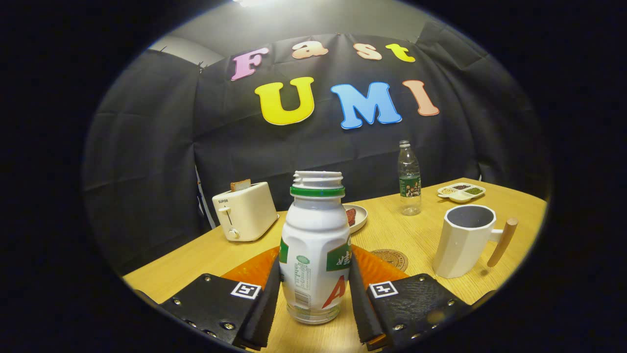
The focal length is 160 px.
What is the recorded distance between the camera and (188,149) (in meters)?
0.629

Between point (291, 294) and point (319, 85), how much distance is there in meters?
0.831

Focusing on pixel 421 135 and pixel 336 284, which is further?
pixel 421 135

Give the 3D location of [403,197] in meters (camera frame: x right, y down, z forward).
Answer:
(0.222, 0.046, 0.381)

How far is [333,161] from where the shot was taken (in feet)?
2.246

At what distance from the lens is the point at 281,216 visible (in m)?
0.545

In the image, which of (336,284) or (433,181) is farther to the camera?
(433,181)

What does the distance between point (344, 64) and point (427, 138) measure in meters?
0.612

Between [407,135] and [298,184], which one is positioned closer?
[298,184]

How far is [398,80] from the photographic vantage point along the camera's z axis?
2.002ft

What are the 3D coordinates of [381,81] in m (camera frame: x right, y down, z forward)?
(0.314, -0.588, 0.618)

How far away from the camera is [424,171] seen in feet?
2.204

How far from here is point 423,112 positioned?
0.632 m

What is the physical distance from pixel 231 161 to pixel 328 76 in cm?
66.7

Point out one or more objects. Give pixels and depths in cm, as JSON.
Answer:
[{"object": "wooden table", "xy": [421, 235], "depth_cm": 25.1}, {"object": "bottle", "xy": [316, 255], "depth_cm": 9.2}]

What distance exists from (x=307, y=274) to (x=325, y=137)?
652 millimetres

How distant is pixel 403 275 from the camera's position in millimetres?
75

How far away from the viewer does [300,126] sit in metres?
0.665
